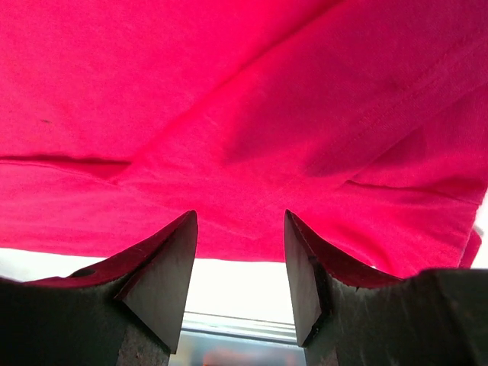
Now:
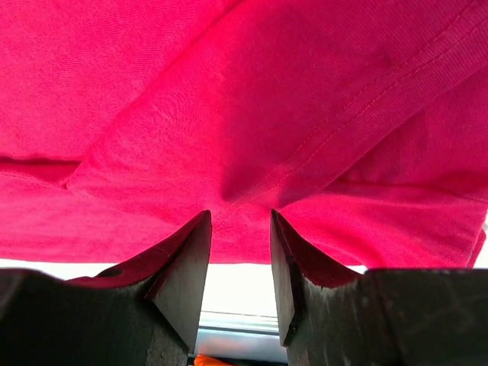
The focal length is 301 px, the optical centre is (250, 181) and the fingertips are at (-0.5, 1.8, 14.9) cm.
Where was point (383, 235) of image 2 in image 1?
[388, 234]
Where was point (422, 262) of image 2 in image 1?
[422, 258]
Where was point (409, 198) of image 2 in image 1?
[411, 200]
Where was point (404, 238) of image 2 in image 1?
[406, 236]
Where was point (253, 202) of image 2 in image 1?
[277, 203]
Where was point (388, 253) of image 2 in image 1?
[392, 250]
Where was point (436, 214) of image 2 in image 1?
[434, 215]
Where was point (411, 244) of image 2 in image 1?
[412, 242]
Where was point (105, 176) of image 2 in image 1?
[153, 174]
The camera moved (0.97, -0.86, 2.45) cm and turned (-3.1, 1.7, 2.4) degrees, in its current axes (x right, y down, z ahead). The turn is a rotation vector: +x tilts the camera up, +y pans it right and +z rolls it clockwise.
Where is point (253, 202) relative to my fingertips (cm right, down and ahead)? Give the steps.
In image 1: (277, 203)
Lens distortion: small
Without the rotation = (277, 203) rotated by (3.1, -1.7, -2.4) degrees = (269, 186)
Shift in x = 269 - 253 = 16 px
Pixels from centre = 269 - 250 = 19 px
Depth = (focal length · move right - pixels from centre · move ahead) / shift = (301 · 0.97 - 19 · 2.45) / 16 = (291.97 - 46.55) / 16 = 245.42 / 16 = 15.3 cm
Right of the camera = (x - centre x) · depth / focal length = (253 - 250) · 15.3 / 301 = 0.2 cm
Down from the camera = (y - centre y) · depth / focal length = (202 - 181) · 15.3 / 301 = 1.1 cm
Offset = (right, down, depth) - fingertips = (0.2, 1.1, 15.3) - (-0.5, 1.8, 14.9) = (0.7, -0.7, 0.4) cm
Is that point where the fingertips would close? maybe
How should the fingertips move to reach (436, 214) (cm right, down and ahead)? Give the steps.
In image 1: (434, 215)
Lens distortion: small
Without the rotation = (434, 215) rotated by (3.1, -1.7, -2.4) degrees = (422, 191)
Shift in y = 191 - 214 = -23 px
Pixels from centre = 191 - 181 = 10 px
Depth = (focal length · move down - pixels from centre · move ahead) / shift = (301 · (-0.86) - 10 · 2.45) / (-23) = (-258.86 - 24.5) / (-23) = -283.36 / (-23) = 12.3 cm
Right of the camera = (x - centre x) · depth / focal length = (436 - 250) · 12.3 / 301 = 7.6 cm
Down from the camera = (y - centre y) · depth / focal length = (214 - 181) · 12.3 / 301 = 1.3 cm
Offset = (right, down, depth) - fingertips = (7.6, 1.3, 12.3) - (-0.5, 1.8, 14.9) = (8.1, -0.5, -2.6) cm
Is that point where the fingertips would close? no
